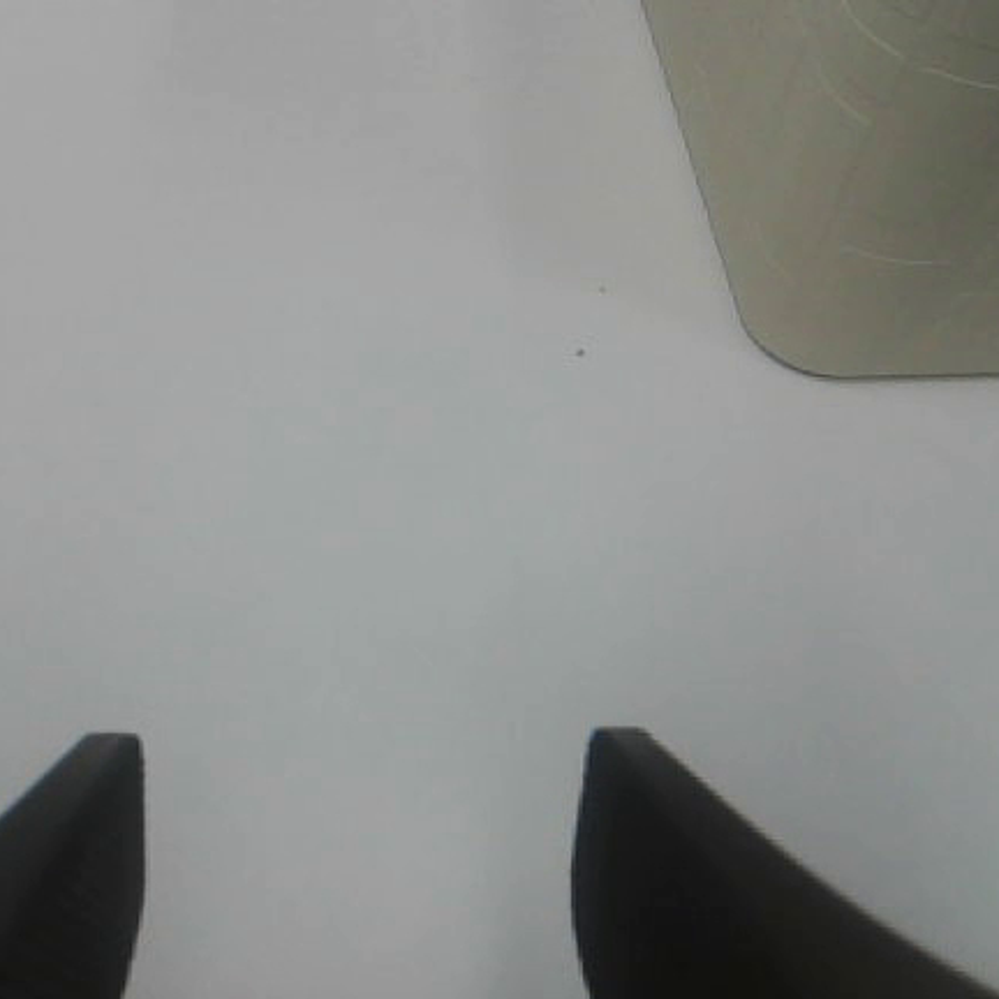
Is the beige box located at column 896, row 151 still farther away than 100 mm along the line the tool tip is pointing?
yep
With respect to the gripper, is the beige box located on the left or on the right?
right
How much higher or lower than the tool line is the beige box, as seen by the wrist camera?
up 50 mm
